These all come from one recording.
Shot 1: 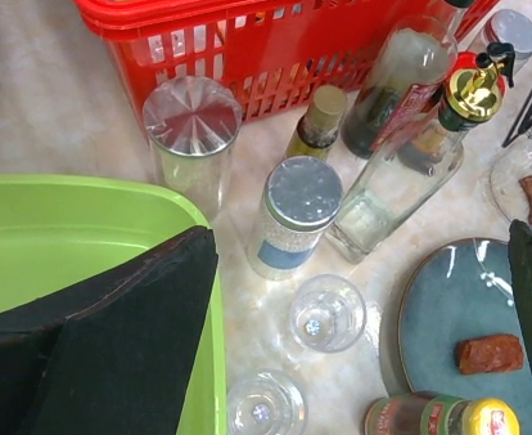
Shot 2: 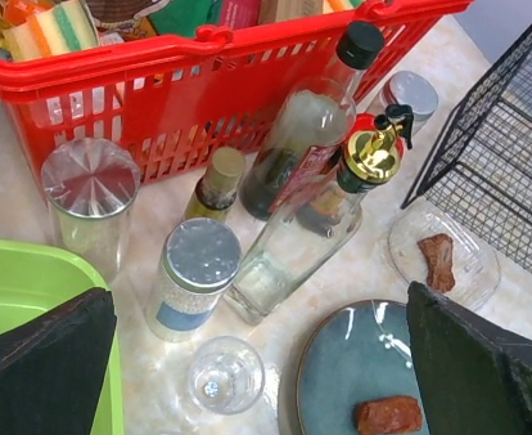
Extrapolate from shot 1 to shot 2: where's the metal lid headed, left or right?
left
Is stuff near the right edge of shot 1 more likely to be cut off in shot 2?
no
